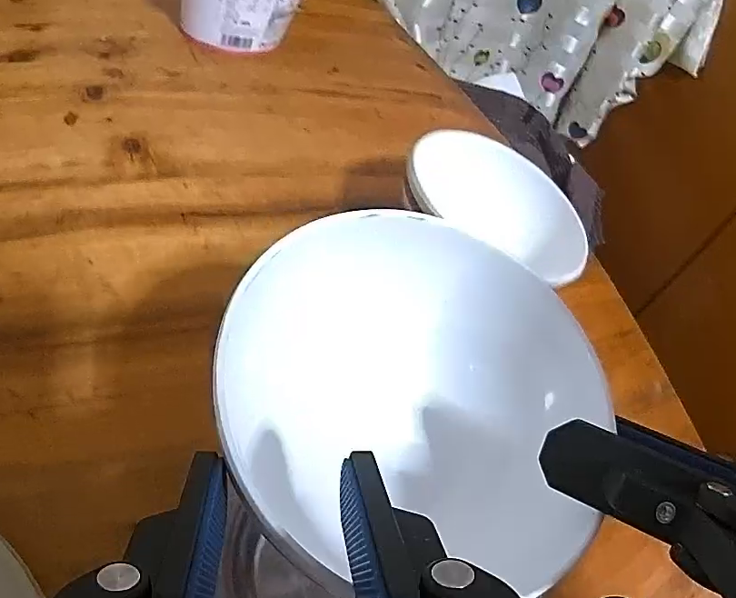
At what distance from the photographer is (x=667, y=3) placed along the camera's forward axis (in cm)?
73.7

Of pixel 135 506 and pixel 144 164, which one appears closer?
pixel 135 506

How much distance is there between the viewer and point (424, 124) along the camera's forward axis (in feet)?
1.447

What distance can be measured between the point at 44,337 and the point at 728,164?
102.2cm

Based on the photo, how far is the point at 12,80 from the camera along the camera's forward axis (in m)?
0.302

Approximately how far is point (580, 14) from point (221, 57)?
2.305ft

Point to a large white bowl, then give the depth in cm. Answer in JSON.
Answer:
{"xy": [410, 391], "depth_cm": 17.0}

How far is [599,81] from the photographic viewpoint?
89.3 cm

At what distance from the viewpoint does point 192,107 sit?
346mm

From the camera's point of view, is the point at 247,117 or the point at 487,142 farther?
the point at 247,117

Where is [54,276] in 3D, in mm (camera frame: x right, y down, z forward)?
(-145, -12, 231)

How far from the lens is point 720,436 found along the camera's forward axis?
2.926 feet

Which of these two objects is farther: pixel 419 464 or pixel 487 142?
pixel 487 142

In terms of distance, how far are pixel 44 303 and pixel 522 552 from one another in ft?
0.711

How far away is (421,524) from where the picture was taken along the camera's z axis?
9.4 centimetres

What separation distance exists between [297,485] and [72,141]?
0.260 meters

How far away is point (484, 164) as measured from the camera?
0.329 metres

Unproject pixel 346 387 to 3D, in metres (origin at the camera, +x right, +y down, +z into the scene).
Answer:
(-0.006, 0.025, 0.159)
